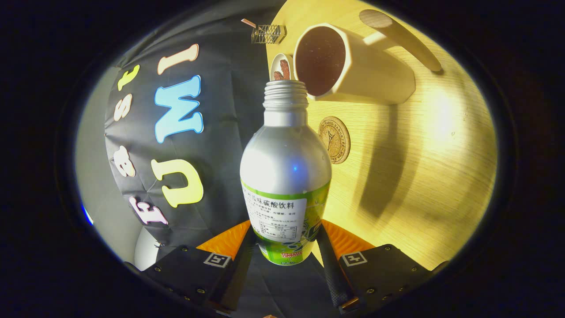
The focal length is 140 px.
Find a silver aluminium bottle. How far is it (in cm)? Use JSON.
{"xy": [285, 169], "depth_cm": 7.5}
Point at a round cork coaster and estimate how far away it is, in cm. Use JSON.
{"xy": [332, 131], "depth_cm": 22.4}
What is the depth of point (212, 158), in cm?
64.9
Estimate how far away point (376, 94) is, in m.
0.076
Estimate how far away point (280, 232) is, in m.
0.093
